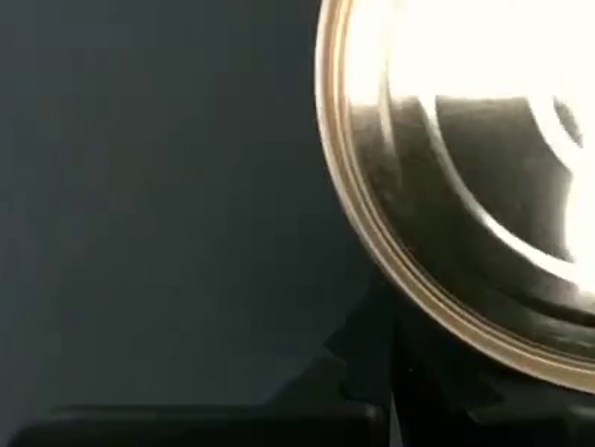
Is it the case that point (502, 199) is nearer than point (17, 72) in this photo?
Yes

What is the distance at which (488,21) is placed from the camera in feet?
0.32

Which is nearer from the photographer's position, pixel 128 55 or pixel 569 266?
pixel 569 266

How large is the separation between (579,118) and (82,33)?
0.399ft

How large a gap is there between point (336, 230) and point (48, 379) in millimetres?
94

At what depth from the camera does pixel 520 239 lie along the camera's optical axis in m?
0.10

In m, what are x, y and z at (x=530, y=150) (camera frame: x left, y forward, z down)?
(-0.049, 0.096, -0.015)

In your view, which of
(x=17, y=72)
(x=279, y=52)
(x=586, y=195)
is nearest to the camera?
(x=586, y=195)

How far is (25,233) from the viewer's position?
14.0 centimetres

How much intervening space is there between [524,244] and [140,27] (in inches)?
4.15

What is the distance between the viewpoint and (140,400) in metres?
0.13

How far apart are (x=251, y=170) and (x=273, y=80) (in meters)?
0.02

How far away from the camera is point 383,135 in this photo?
0.10 metres

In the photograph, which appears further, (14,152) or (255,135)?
(14,152)

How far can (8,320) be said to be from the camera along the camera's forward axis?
0.14 meters

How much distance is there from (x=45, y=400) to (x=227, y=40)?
111 millimetres

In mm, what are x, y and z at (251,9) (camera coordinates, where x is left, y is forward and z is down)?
(11, 115, -51)

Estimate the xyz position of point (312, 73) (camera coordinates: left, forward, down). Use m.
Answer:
(-0.004, 0.112, -0.035)

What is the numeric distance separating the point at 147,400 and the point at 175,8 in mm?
101

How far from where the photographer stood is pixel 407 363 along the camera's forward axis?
0.08 metres

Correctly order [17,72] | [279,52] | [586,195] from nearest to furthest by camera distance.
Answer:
[586,195] → [279,52] → [17,72]

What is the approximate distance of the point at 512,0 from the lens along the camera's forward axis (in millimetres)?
95

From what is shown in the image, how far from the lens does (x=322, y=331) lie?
4.60 inches
